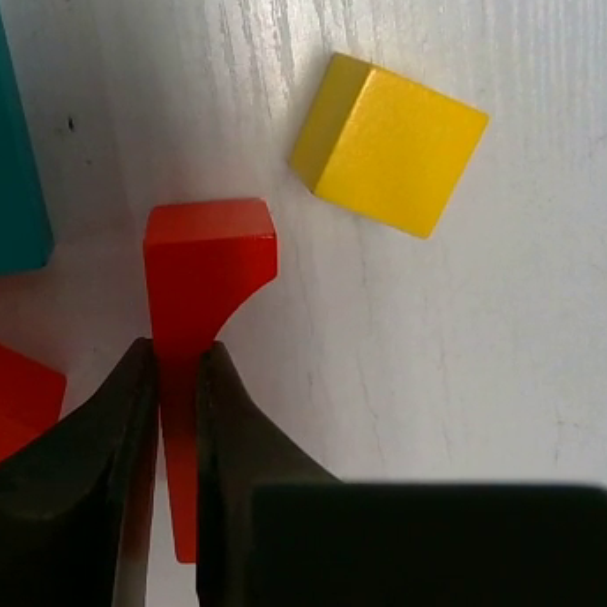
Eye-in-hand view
**need width of the yellow cube at <383, 145>
Roughly is fine.**
31 millimetres.

**Give me the depth of the yellow cube at <383, 145>. Roughly is fine.**
123 millimetres.

